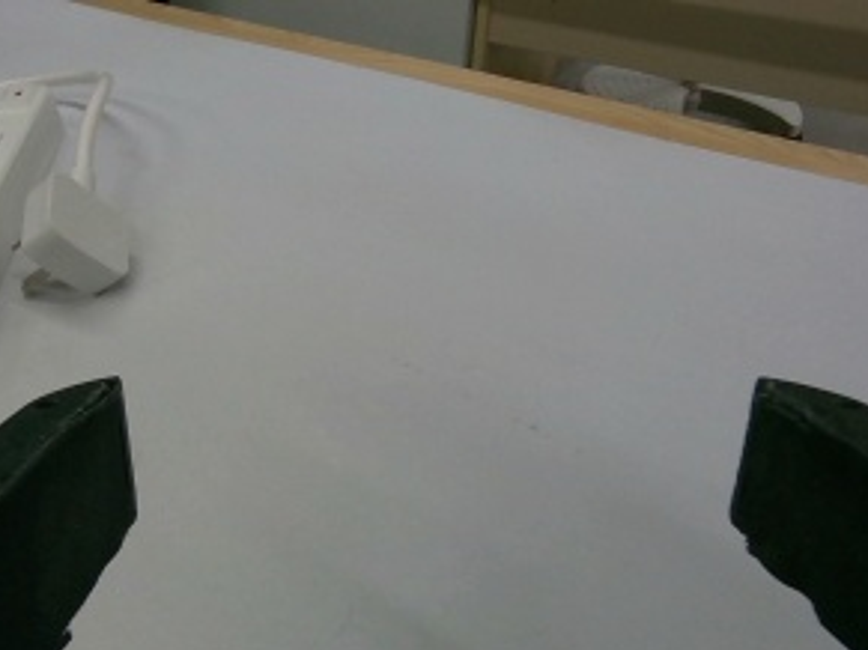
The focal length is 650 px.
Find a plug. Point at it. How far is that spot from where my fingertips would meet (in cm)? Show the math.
Where the fingertips would meet: pixel (422, 395), depth ≈ 11.2 cm
Plug: pixel (76, 243), depth ≈ 22.4 cm
Forward = object depth - fingertip depth = 22.4 - 11.2 = 11.2 cm
Right of the fingertips ≈ -11.1 cm
Down from the fingertips ≈ -4.6 cm
Distance = √(forward² + right² + down²) = √(11.2² + (-11.1)² + (-4.6)²) = 16.4 cm
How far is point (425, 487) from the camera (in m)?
0.18
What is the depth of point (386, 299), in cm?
24.3
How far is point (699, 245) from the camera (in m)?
0.27
